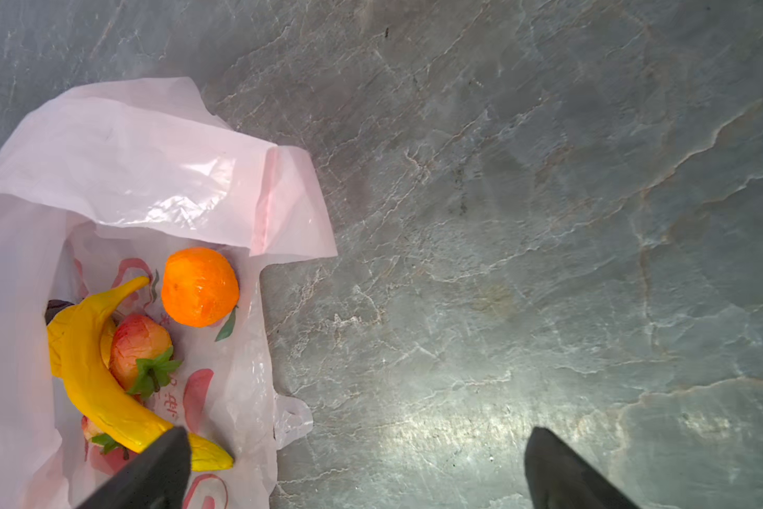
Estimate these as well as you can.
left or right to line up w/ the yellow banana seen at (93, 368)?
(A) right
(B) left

B

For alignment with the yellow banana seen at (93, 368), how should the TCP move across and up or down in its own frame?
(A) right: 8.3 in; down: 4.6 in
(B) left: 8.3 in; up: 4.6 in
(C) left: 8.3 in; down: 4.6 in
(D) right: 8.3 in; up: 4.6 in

C

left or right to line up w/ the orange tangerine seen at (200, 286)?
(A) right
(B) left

B

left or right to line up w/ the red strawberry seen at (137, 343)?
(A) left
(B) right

A

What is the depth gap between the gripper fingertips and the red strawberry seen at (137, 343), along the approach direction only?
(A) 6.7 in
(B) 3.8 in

A

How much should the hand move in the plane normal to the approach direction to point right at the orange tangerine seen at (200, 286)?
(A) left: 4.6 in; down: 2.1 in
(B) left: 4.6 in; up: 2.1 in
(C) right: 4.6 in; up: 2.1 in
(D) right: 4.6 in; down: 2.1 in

A

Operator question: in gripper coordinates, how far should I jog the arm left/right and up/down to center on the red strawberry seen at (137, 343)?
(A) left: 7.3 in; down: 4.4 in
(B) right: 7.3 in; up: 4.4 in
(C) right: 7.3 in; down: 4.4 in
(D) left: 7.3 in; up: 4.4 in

A

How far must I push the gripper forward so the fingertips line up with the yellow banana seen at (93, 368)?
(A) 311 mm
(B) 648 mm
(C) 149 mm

C

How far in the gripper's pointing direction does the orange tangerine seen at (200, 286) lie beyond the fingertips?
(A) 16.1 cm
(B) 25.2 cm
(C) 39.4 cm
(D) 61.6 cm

A

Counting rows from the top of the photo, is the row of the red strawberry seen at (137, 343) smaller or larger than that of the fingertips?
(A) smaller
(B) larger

A

